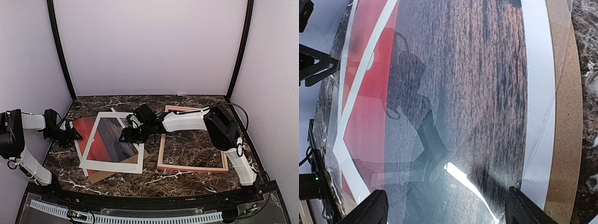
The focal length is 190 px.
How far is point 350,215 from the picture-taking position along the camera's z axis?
0.064m

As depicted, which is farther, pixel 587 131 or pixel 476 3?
pixel 476 3

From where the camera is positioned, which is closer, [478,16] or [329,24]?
[478,16]

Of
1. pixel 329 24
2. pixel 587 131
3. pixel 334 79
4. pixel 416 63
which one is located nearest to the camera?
pixel 587 131

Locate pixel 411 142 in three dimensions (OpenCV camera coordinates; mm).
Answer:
(-31, 26, 152)

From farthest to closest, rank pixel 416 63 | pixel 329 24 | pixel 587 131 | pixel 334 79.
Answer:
pixel 329 24 → pixel 334 79 → pixel 416 63 → pixel 587 131

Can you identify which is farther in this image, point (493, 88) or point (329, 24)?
point (329, 24)

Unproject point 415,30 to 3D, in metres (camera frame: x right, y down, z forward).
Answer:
(-0.031, -0.076, 0.158)

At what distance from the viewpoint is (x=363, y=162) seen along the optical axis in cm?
20.7

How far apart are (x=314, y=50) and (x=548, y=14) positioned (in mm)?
257

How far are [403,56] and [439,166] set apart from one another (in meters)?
0.104

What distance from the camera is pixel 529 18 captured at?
95mm

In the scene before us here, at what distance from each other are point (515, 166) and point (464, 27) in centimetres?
9.9

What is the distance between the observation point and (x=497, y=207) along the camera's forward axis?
10.2 centimetres

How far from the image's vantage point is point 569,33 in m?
0.082

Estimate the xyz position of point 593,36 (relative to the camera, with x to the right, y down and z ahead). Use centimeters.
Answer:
(8.0, -4.1, 7.4)

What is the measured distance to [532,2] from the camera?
0.306ft

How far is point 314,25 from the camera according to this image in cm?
32.6

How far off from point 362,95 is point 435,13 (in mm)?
135

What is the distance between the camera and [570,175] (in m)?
0.080

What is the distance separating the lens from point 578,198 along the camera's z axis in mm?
76

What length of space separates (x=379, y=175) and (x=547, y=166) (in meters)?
0.163

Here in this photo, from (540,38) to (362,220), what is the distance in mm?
129
